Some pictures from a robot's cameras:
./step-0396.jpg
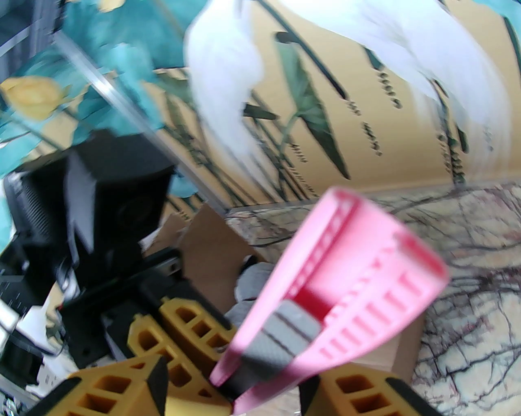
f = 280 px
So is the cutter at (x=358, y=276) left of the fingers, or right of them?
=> right
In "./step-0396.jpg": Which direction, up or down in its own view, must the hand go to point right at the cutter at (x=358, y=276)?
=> up
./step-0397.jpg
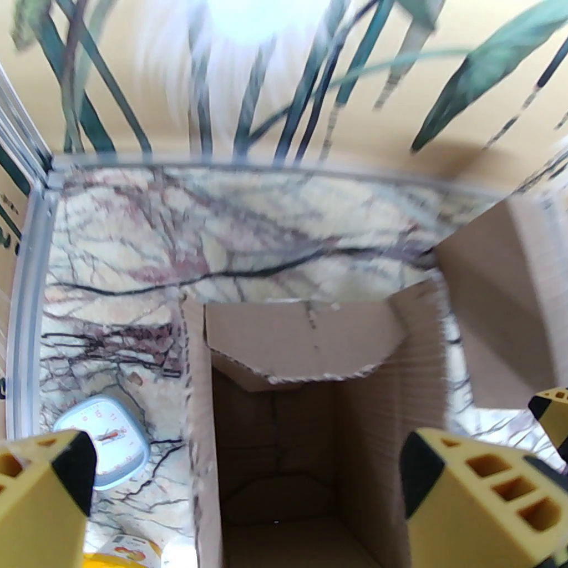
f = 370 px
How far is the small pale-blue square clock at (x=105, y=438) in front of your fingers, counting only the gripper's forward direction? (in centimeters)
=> 15.8
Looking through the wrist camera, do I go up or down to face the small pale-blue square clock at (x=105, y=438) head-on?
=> down
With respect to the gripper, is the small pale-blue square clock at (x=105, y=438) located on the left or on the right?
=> left
